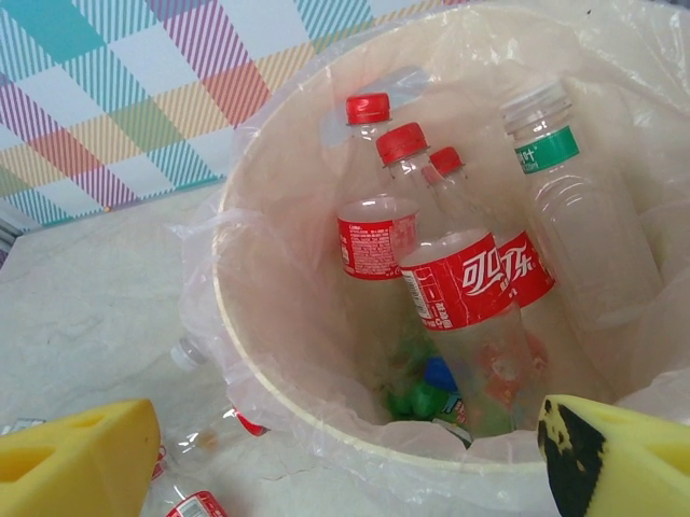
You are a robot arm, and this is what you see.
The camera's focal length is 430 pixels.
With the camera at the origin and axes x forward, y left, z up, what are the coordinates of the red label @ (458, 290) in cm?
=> (25.3, -7.1, -1.8)
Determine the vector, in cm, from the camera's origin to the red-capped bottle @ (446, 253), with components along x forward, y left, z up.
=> (25.3, -6.4, 0.4)
